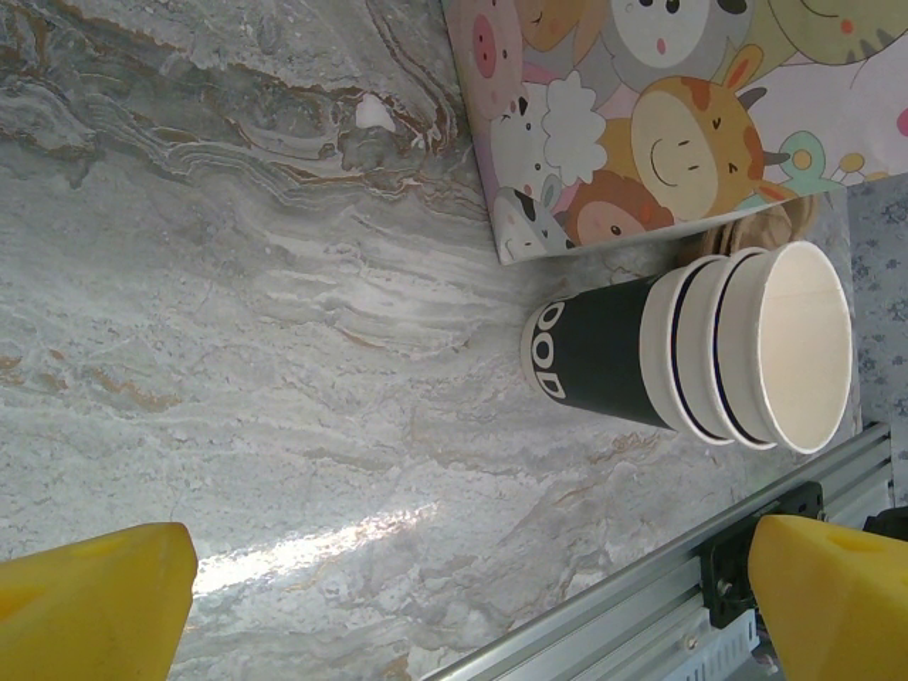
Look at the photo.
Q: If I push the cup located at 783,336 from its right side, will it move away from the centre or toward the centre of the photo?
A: Toward the centre.
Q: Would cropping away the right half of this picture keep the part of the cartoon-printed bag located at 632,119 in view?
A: No.
